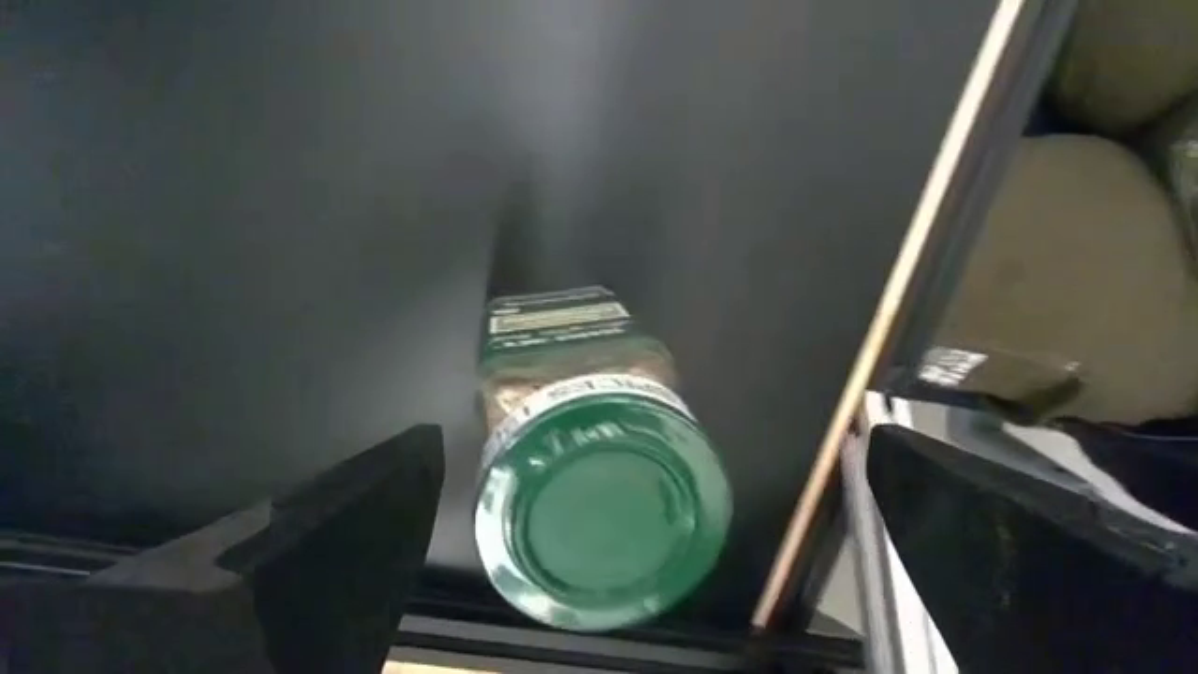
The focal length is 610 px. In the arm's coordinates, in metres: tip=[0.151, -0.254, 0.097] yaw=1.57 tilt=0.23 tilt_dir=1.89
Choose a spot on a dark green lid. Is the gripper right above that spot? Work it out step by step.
Dark green lid: pixel (605, 497)
Where the gripper would land: (645, 426)
Offset right in the image ≈ -0.008 m
Offset up in the image ≈ -0.014 m
Image right, in the arm's axes = (cos(yaw), sin(yaw)) = (cos(1.57), sin(1.57)) = (0.001, 1.000)
Image up, in the arm's axes = (-sin(yaw), cos(yaw)) = (-1.000, 0.001)
Move = offset right * image right + offset up * image up = -0.008 * (0.001, 1.000) + (-0.014) * (-1.000, 0.001) = (0.014, -0.008) m
Target = tip + move = (0.151, -0.254) + (0.014, -0.008) = (0.165, -0.262) m
Distance to move = sqrt(0.014^2 + (-0.008)^2) = 0.016 m
Lined up (within 0.02 m)? 0.016 < 0.02, so yes
